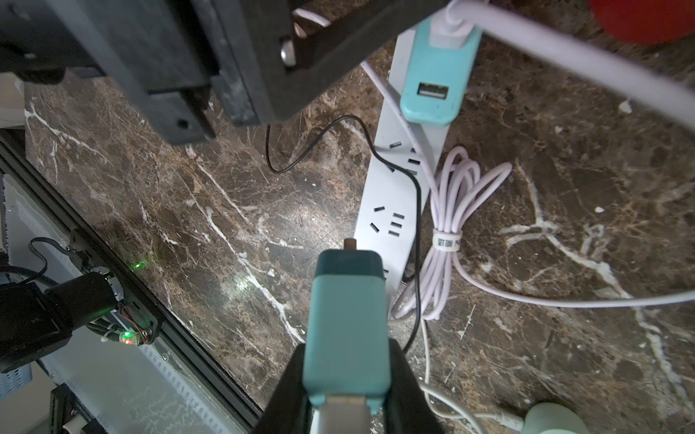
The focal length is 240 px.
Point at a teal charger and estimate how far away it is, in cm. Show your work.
Pixel: (346, 353)
Edge pixels: (308, 325), (387, 334)
Apparent size = sqrt((387 - 308)**2 + (334 - 325)**2) = 80 px
Real size ~ 2.5 cm
Depth = focal length * real size / apparent size = 240 * 2.5 / 80 = 7.5 cm
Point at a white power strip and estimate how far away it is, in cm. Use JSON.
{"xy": [384, 228], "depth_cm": 17.9}
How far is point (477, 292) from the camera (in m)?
0.20
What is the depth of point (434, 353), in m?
0.22
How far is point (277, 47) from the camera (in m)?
0.06
